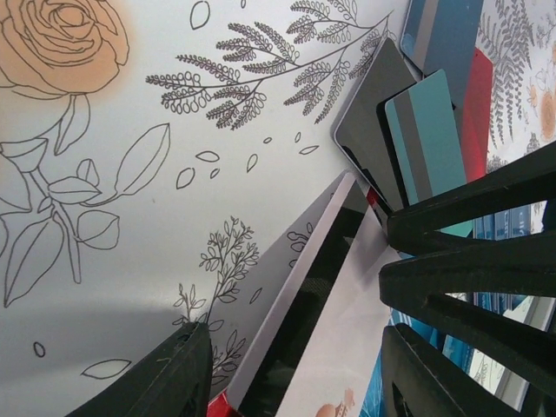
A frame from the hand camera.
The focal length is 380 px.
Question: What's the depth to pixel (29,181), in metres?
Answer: 0.075 metres

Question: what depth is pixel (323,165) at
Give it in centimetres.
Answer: 12.8 centimetres

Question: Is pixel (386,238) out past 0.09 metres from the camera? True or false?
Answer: True

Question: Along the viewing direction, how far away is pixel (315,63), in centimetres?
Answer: 12.5 centimetres

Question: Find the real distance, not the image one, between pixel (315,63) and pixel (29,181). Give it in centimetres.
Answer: 9.0 centimetres

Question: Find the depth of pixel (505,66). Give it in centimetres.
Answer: 23.5 centimetres

